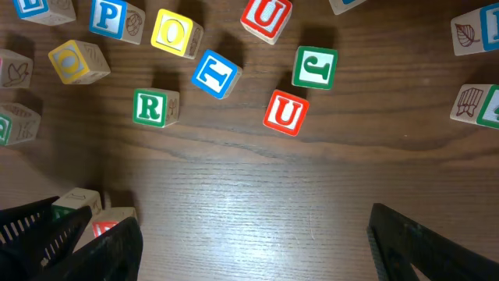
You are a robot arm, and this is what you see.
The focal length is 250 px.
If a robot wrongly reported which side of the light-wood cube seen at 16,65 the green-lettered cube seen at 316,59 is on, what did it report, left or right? Left
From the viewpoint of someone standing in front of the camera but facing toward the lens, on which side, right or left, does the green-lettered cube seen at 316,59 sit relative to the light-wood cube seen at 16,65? Left
